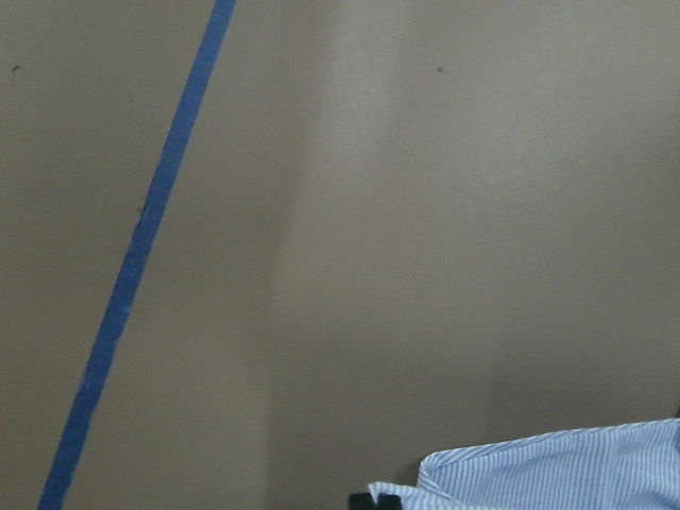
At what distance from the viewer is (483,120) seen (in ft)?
0.896

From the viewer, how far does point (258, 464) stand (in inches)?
8.91

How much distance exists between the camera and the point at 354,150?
25.7 centimetres

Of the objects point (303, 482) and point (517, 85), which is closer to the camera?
point (303, 482)

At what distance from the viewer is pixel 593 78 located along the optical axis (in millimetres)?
290

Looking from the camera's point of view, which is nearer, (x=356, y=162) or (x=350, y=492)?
(x=350, y=492)

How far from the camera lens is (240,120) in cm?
24.9

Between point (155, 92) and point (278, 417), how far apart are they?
0.551 ft

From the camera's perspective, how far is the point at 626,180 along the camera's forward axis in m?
0.284

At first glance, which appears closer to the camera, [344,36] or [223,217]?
[223,217]

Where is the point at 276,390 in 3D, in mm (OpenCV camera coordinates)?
(-30, 62, 233)

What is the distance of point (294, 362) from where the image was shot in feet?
0.774

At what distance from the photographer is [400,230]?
255 millimetres

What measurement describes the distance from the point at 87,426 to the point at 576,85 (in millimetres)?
312

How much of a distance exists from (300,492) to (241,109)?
187 mm

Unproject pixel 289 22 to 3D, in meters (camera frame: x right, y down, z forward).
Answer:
(-0.027, -0.124, 0.261)

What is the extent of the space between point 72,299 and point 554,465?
0.811 feet

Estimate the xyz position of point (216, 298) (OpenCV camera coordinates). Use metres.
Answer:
(-0.059, 0.019, 0.234)

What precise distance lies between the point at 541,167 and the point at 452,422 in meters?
0.147

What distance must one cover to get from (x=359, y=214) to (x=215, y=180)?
0.074 m

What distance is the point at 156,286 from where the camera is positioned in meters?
0.230
